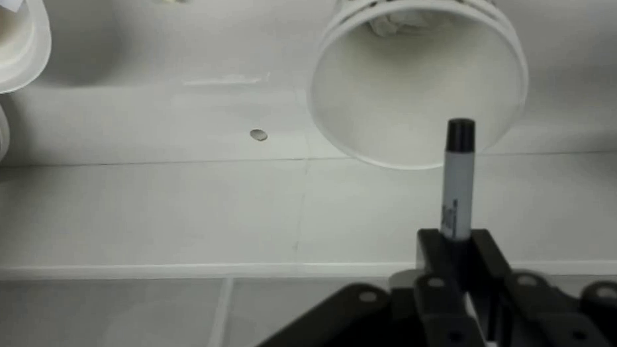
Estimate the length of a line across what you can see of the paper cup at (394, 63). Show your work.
True size ≈ 7.9 cm
Edge pixels: (314, 63), (525, 63)
Apparent size = 525 − 314 = 211 px
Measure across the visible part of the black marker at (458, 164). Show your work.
True size ≈ 3.9 cm
Edge pixels: (455, 242), (461, 118)
Apparent size = √((461 − 455)² + (242 − 118)²) = 124 px
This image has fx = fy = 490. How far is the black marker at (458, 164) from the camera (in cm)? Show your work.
Distance from the camera = focal length × true size ÷ apparent size = 490 × 3.9 ÷ 124 = 15.4 cm
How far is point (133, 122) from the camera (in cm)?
39.8
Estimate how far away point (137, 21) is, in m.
0.32
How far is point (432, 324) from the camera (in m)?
0.10
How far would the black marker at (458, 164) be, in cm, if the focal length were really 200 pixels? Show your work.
Distance from the camera = focal length × true size ÷ apparent size = 200 × 3.9 ÷ 124 = 6.3 cm
